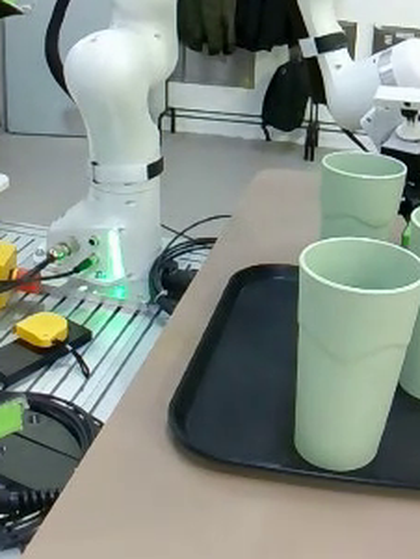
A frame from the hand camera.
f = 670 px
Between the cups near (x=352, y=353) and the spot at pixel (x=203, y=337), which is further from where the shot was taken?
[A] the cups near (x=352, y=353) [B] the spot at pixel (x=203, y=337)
[B] the spot at pixel (x=203, y=337)

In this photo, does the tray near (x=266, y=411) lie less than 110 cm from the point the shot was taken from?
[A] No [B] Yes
[B] Yes

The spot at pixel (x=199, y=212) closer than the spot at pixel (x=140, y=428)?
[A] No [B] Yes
[A] No

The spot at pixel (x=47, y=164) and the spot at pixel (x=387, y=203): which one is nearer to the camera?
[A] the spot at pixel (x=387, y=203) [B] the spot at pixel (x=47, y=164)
[A] the spot at pixel (x=387, y=203)

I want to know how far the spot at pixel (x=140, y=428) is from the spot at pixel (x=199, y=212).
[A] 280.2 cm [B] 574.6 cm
[A] 280.2 cm

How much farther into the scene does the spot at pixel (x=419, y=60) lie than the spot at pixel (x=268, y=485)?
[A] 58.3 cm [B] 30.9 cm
[B] 30.9 cm

